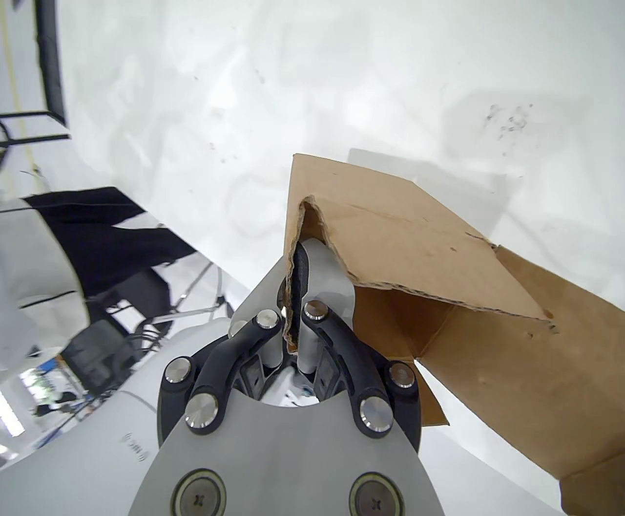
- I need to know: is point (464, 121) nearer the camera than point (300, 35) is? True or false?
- true
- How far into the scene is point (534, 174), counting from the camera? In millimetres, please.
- 137 mm
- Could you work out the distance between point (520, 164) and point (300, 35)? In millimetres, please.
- 181 mm
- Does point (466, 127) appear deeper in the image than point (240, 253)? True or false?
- false
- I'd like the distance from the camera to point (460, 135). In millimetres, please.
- 149 mm
